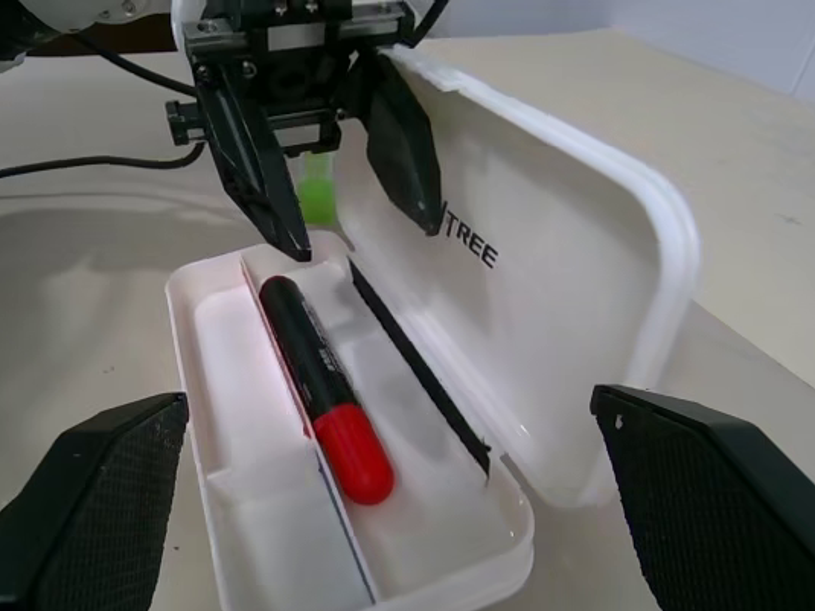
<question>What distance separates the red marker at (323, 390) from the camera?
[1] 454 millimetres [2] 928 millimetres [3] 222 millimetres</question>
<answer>3</answer>
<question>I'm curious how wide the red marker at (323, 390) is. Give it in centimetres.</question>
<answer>2.0 centimetres</answer>
